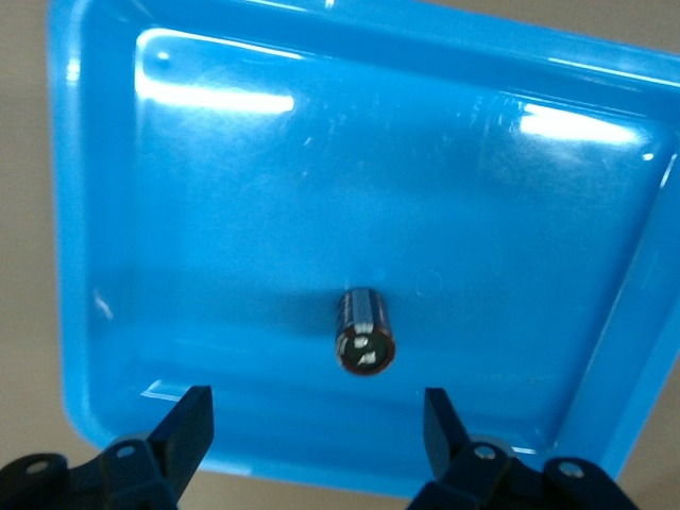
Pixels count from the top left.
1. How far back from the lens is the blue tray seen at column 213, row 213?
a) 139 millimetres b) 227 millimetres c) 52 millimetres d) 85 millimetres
b
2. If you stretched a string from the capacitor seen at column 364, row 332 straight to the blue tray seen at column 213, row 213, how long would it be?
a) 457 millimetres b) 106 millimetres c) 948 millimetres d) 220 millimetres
b
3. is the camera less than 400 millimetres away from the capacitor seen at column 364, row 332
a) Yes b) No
a
